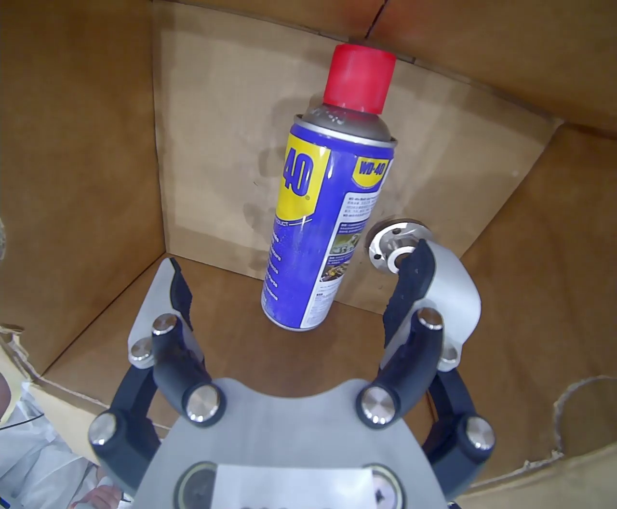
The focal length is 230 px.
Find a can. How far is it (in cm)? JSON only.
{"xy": [317, 211], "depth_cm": 13.1}
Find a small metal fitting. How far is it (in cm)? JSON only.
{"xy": [393, 243], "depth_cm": 19.1}
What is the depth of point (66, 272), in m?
0.141
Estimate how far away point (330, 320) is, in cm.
23.3
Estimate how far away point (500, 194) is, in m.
0.168
